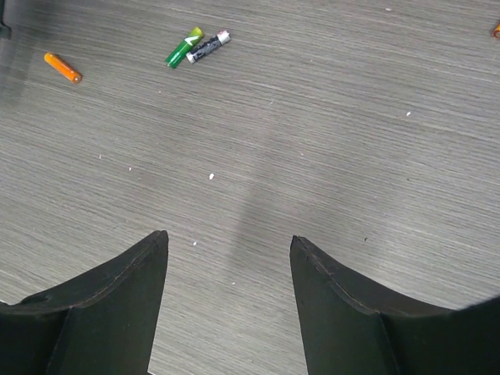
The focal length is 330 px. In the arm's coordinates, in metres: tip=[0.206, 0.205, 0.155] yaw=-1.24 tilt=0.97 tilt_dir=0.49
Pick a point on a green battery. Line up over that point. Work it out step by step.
Green battery: at (192, 40)
Where the gripper would land: (266, 236)
Gap right in the picture ~ -0.066 m
Gap up in the picture ~ 0.175 m
Picture right, in the arm's axes = (cos(yaw), sin(yaw)) = (cos(-1.24), sin(-1.24)) = (0.325, -0.946)
Picture up, in the arm's axes = (-sin(yaw), cos(yaw)) = (0.946, 0.325)
Move = gap right * picture right + gap up * picture up = -0.066 * (0.325, -0.946) + 0.175 * (0.946, 0.325) = (0.144, 0.119) m
New position = tip + move = (0.206, 0.205) + (0.144, 0.119) = (0.350, 0.324) m
Distance to move = sqrt(0.144**2 + 0.119**2) = 0.187 m
Lined up before moving (within 0.02 m)? 0.187 >= 0.02, so no
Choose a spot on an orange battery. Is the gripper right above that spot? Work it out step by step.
Orange battery: at (52, 59)
Where the gripper would land: (266, 236)
Gap right in the picture ~ -0.210 m
Gap up in the picture ~ 0.170 m
Picture right, in the arm's axes = (cos(yaw), sin(yaw)) = (cos(-1.24), sin(-1.24)) = (0.325, -0.946)
Picture up, in the arm's axes = (-sin(yaw), cos(yaw)) = (0.946, 0.325)
Move = gap right * picture right + gap up * picture up = -0.210 * (0.325, -0.946) + 0.170 * (0.946, 0.325) = (0.093, 0.254) m
New position = tip + move = (0.206, 0.205) + (0.093, 0.254) = (0.299, 0.459) m
Distance to move = sqrt(0.093**2 + 0.254**2) = 0.270 m
Lined up (within 0.02 m)? 0.270 >= 0.02, so no
